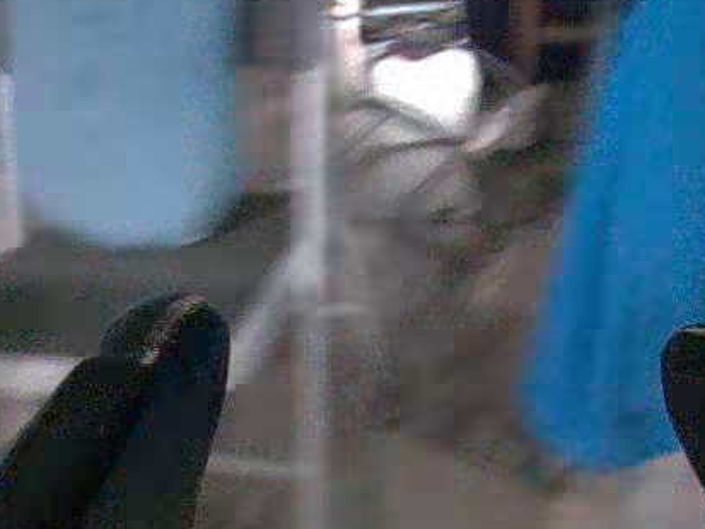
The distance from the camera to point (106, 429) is 6.7 centimeters.
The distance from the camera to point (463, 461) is 98.5 centimeters.
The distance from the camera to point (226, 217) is 86.3 centimeters.
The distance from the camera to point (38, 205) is 84.9 centimeters.
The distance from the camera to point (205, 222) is 82.5 centimeters.
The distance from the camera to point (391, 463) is 99.5 centimeters.
